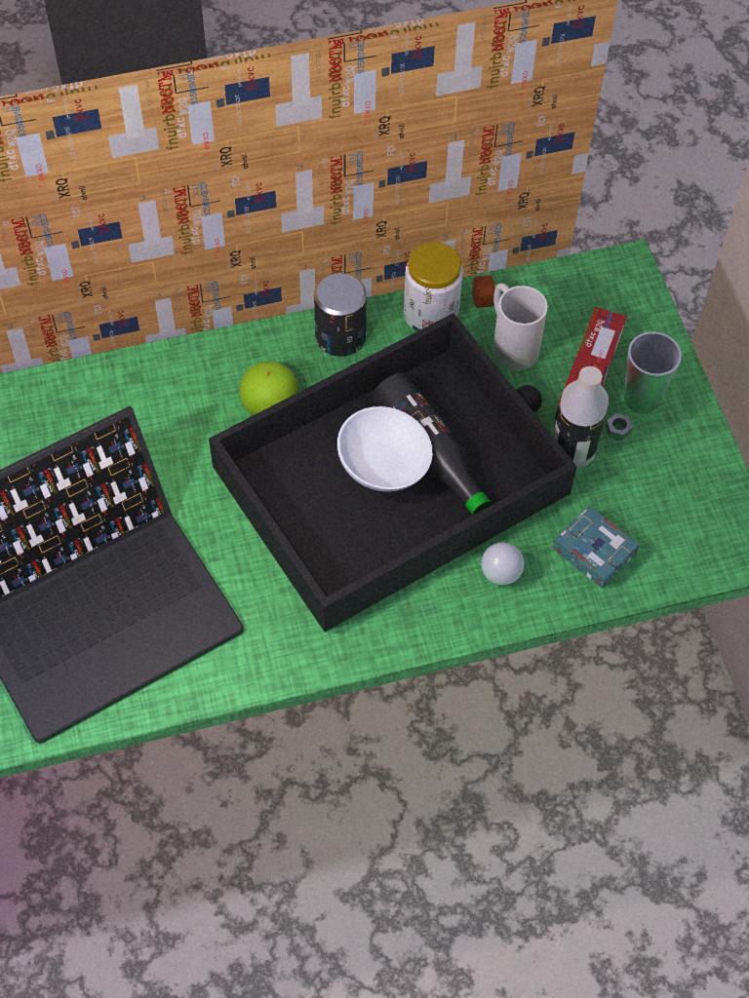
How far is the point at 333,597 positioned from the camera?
208.4 cm

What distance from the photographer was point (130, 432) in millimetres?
2112

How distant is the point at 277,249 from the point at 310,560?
2.314 feet

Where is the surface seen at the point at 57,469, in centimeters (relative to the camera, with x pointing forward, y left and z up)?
(208.3, 40.8, 3.8)

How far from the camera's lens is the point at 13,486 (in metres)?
2.06

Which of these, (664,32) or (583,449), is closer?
(583,449)

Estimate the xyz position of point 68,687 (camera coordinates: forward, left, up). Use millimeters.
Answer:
(2085, 393, -243)

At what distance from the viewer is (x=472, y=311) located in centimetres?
240.5

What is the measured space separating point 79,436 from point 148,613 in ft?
0.83

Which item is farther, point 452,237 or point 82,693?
point 452,237

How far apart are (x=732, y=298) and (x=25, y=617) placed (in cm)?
121.5

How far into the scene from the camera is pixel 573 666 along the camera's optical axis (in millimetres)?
2994

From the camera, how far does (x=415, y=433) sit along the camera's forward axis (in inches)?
87.69

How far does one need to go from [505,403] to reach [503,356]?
3.72 inches

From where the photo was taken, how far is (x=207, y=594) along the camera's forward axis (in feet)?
7.07

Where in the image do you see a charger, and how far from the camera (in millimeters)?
(483, 290), 2373 millimeters

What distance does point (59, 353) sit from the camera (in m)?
2.77
